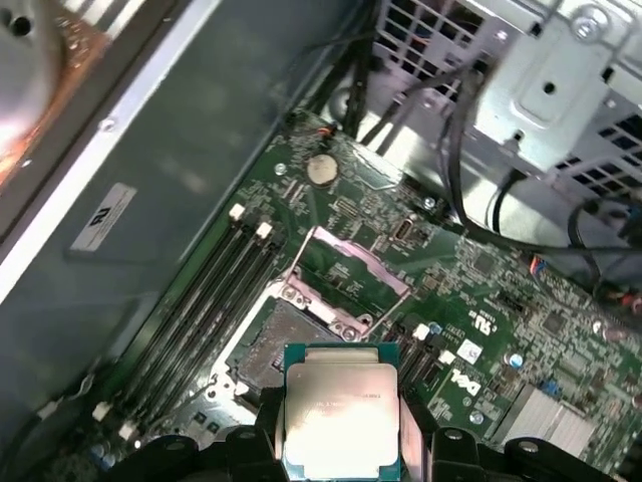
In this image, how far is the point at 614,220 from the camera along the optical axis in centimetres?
27.7

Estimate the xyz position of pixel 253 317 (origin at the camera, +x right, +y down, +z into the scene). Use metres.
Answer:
(-0.042, 0.047, 0.257)

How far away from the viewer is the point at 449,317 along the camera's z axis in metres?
0.258

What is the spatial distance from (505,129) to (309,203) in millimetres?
126

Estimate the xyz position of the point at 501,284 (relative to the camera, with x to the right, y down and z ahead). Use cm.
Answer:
(11.9, 2.6, 25.9)

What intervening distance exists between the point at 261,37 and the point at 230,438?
0.526 ft

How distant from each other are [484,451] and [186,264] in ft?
0.682

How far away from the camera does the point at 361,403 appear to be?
5.89 inches

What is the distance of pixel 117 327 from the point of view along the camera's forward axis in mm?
237

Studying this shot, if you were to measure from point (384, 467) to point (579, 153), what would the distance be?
0.215 meters

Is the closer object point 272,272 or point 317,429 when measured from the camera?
point 317,429

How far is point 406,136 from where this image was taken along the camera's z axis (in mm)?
282

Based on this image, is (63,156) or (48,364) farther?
(48,364)

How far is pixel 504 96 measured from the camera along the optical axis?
18.4 cm

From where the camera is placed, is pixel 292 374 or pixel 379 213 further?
pixel 379 213

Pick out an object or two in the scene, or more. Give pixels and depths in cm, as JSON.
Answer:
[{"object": "small flat square silvery-grey cpu", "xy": [342, 418], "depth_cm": 15.0}, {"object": "thin shiny metal cpu cover", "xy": [369, 261], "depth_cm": 26.1}]

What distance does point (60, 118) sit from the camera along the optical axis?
0.115 meters

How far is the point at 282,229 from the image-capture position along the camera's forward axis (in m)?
0.263
